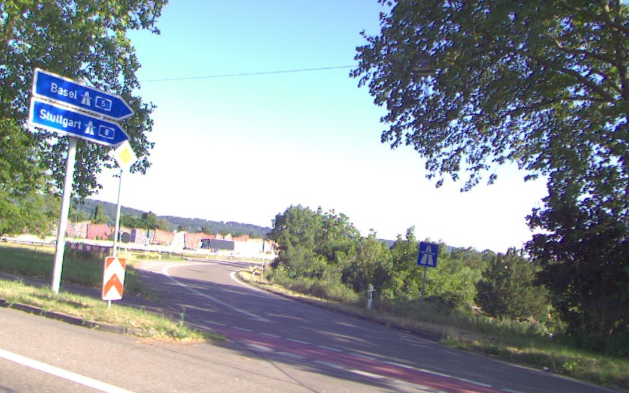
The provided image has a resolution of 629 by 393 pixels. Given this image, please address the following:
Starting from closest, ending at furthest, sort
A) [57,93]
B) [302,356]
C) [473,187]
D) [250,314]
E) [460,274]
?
[302,356] < [57,93] < [250,314] < [473,187] < [460,274]

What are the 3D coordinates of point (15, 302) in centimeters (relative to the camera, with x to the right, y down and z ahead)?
(-560, 190, 1050)

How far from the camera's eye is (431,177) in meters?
22.2

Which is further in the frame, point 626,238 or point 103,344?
point 626,238

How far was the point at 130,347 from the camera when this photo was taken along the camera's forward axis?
326 inches

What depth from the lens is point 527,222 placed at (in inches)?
768

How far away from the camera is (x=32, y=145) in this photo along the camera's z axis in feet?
72.5

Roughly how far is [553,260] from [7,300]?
16.5 metres

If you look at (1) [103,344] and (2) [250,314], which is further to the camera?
(2) [250,314]

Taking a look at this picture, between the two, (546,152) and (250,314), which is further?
(250,314)

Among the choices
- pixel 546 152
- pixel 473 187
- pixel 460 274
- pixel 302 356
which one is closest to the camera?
pixel 302 356

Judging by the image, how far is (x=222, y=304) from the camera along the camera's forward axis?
1860cm

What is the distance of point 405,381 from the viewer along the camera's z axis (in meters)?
9.03

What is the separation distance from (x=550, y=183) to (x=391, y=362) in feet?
22.5

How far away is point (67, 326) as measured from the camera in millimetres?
9333

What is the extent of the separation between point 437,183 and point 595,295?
6067 millimetres

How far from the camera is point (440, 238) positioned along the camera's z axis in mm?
37883

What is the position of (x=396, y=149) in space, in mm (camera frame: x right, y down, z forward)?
(2517, -1378, 18969)

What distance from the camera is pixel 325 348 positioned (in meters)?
11.4

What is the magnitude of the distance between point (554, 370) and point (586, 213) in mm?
8736

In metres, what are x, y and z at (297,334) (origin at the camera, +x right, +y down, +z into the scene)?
(-0.41, 3.00, 13.16)

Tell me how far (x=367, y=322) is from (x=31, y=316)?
1250cm

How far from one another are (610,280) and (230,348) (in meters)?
16.4
